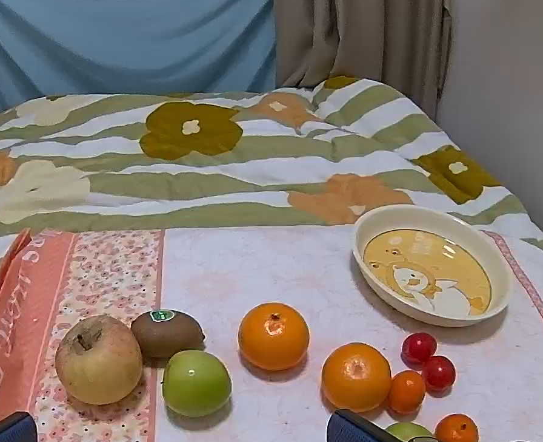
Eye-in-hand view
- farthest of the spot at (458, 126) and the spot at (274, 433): the spot at (458, 126)
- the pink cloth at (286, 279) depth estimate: 0.486 m
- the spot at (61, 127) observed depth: 1.189 m
